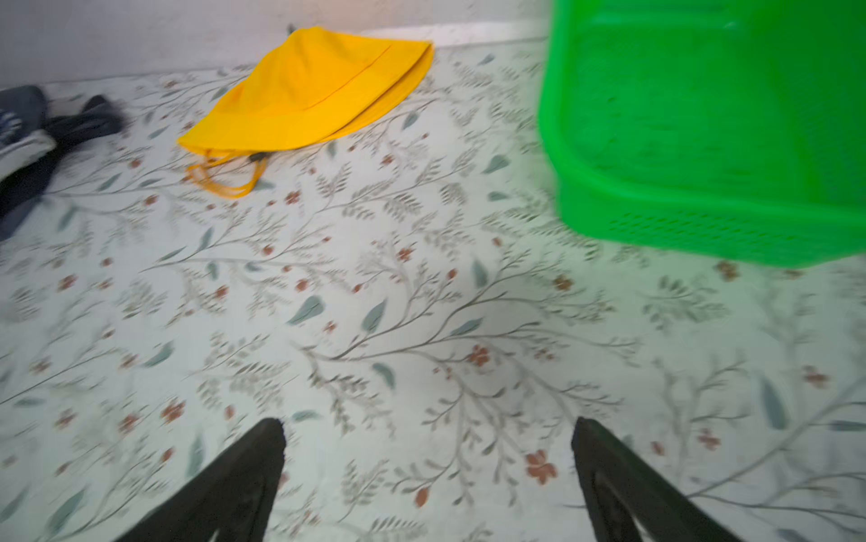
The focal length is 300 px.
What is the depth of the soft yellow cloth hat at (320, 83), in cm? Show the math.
True size ≈ 28.3 cm
Edge pixels: (198, 153), (396, 40)
Size in the image = sqrt((396 - 198)^2 + (153 - 40)^2) = 228 px
Depth = focal length * true size / size in the image = 300 * 28.3 / 228 = 37.2 cm
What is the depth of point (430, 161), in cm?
32.7
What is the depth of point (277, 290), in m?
0.28
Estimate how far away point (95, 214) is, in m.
0.34
